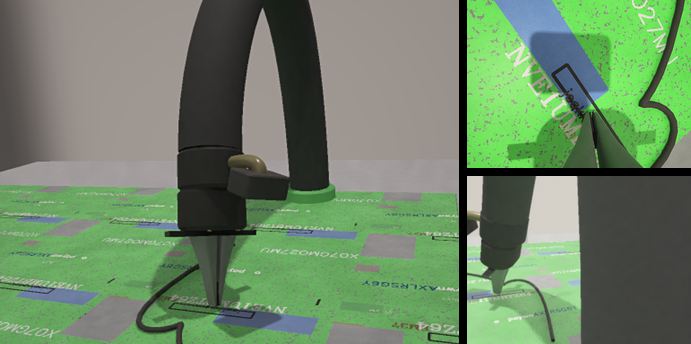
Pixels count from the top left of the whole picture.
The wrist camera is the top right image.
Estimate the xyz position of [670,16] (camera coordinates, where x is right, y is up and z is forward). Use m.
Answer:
(0.075, 0.055, 0.134)

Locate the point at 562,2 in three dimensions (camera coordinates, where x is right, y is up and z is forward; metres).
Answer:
(-0.011, 0.056, 0.113)

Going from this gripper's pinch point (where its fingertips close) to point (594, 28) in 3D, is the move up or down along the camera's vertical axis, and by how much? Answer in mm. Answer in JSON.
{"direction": "up", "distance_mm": 66}

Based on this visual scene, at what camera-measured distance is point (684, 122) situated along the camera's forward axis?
0.478 feet

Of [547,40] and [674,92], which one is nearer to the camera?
[547,40]

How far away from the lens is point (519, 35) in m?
0.108

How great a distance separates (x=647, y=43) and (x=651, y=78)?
0.028 metres

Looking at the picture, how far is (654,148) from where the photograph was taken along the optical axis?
14.0cm

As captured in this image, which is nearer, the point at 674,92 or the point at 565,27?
the point at 565,27

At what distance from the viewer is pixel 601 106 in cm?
12.6

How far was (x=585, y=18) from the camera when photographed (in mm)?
117

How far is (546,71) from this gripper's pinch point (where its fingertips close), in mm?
47

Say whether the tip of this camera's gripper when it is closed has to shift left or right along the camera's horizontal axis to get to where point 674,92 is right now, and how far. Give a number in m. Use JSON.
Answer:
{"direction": "right", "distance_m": 0.073}

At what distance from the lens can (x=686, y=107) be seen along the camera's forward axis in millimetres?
145

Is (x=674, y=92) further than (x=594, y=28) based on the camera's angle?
Yes

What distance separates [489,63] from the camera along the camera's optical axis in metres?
0.105

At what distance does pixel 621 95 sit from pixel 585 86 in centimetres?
3.0

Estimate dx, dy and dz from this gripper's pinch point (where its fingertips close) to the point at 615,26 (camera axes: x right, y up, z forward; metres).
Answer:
(0.019, 0.069, 0.004)

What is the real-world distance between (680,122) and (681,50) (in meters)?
0.062

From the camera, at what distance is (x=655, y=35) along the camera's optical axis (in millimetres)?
132

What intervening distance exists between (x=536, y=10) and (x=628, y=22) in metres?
0.068

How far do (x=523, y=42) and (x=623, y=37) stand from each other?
0.073 meters

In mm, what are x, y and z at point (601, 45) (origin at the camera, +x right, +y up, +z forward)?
(17, 29, 122)

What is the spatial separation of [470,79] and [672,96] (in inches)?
6.07

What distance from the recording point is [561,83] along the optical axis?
0.117m
